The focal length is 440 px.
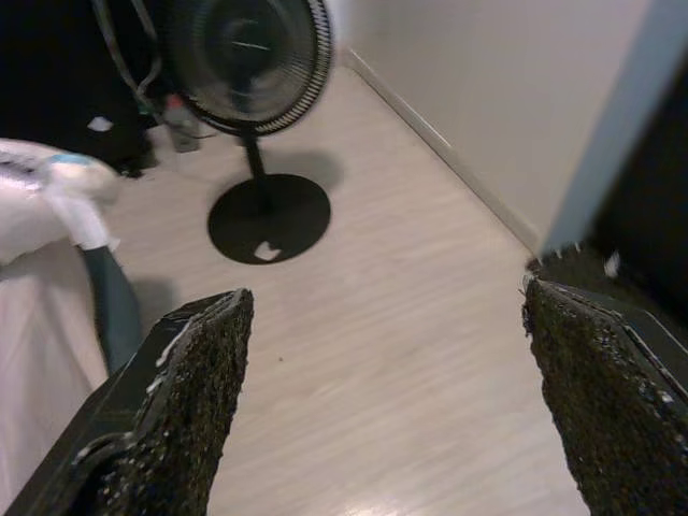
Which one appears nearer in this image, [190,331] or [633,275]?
[190,331]

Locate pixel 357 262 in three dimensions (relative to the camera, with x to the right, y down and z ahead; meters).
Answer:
(0.021, 0.012, 1.018)

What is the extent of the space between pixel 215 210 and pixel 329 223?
29.1cm

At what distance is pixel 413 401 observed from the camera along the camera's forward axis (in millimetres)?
832

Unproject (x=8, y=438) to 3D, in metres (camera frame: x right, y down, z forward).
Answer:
(-0.295, 0.156, 0.376)

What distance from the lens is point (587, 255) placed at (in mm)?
987

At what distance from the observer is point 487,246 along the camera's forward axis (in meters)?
1.04

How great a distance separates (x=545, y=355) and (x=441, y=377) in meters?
0.80

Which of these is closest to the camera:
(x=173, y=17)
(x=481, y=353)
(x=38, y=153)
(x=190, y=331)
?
(x=190, y=331)

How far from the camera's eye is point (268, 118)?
86.8cm

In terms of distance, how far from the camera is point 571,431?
8.4cm

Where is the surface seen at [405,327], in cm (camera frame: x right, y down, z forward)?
(12.1, 14.6, 91.6)

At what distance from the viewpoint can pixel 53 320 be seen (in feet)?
1.66

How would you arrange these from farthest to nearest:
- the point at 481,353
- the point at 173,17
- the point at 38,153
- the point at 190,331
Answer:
the point at 481,353 > the point at 173,17 > the point at 38,153 > the point at 190,331

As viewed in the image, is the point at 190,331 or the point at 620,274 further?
the point at 620,274

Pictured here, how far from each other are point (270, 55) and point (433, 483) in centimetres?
83.0

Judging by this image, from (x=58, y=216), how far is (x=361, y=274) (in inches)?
24.81

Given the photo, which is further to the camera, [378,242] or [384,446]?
[378,242]

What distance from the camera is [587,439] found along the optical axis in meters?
0.08

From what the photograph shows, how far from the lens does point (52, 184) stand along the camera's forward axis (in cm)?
49.3

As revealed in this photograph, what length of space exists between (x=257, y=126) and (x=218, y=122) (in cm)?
7.5

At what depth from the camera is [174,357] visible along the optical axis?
0.227ft

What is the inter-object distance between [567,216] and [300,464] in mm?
730
